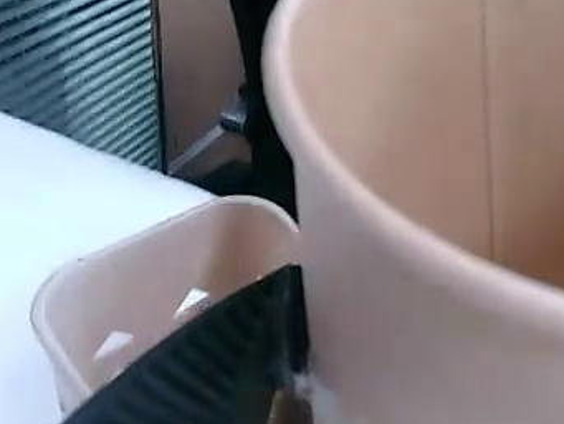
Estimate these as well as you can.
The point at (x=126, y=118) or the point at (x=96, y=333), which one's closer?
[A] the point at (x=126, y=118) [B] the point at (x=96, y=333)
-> [B] the point at (x=96, y=333)
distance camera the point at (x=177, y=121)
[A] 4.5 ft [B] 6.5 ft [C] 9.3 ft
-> [A] 4.5 ft
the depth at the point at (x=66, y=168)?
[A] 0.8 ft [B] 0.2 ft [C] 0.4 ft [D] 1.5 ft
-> [D] 1.5 ft
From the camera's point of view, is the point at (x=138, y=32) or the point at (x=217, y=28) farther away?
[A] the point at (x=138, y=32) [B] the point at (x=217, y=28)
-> [B] the point at (x=217, y=28)
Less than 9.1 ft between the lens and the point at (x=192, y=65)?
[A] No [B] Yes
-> [B] Yes
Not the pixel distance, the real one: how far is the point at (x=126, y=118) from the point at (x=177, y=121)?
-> 0.5 ft
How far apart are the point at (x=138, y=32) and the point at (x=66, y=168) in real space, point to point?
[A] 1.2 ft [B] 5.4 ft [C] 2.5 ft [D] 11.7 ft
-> [C] 2.5 ft
